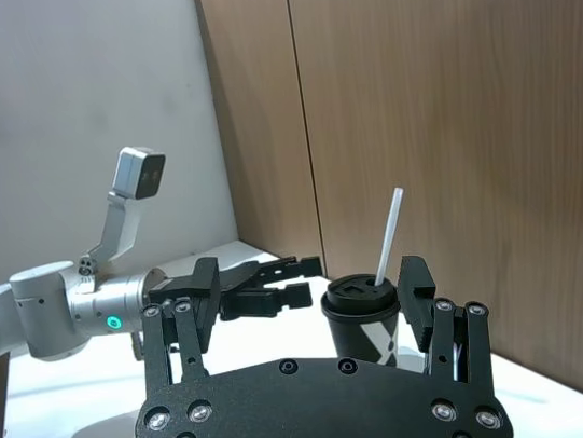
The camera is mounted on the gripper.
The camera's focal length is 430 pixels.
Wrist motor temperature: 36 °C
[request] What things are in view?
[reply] A lidded cup with a straw, a silver robot arm with a black gripper, another black gripper in front, a white table and a wood-look panel.
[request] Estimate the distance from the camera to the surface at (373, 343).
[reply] Approximately 40.6 centimetres
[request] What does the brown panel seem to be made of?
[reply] It looks like wood or a wood-grain laminate.
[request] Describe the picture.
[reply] A black gripper in the foreground faces a dark lidded cup with a white straw on a white table, while a silver robot arm reaches in from the left.
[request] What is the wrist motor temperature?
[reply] 36 °C
